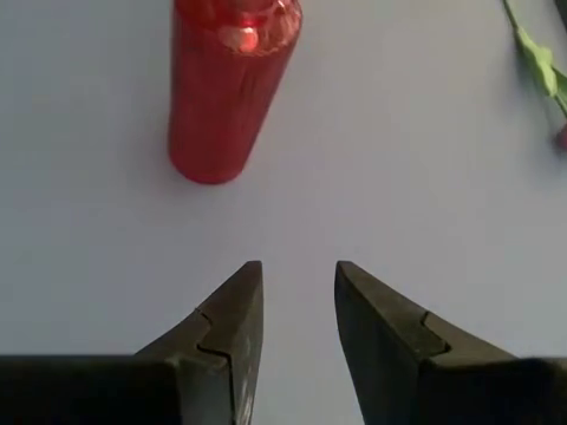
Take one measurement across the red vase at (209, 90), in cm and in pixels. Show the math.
Actual size ≈ 4.9 cm
Edge pixels: (171, 89), (274, 92)
Apparent size = sqrt((274 - 171)^2 + (92 - 89)^2) = 103 px
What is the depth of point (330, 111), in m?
0.283
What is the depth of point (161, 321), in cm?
20.4
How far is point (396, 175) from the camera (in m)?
0.277
